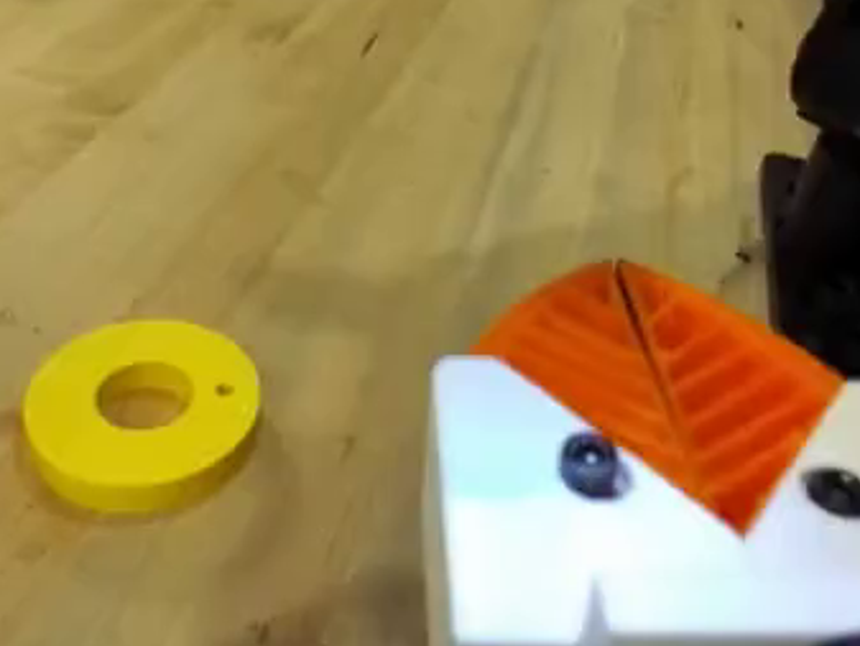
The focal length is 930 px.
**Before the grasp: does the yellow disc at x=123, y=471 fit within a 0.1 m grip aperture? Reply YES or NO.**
YES

